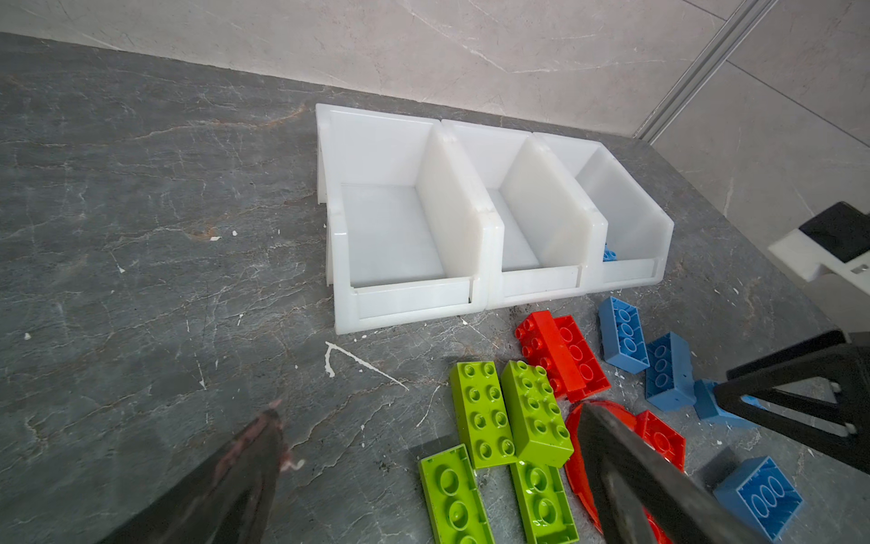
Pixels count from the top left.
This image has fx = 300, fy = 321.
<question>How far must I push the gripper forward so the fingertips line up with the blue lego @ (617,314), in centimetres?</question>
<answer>About 19.0 centimeters.</answer>
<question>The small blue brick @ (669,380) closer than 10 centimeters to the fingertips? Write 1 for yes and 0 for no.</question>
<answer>0</answer>
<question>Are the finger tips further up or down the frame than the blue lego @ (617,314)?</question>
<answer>Down.</answer>
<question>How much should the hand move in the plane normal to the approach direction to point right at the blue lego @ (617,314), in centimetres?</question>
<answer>19.0 centimeters to the right / 9.9 centimeters down.</answer>
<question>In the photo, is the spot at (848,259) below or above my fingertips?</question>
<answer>Above.</answer>
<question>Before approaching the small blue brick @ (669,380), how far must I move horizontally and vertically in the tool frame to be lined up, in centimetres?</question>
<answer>21.5 centimeters to the right / 12.8 centimeters down.</answer>
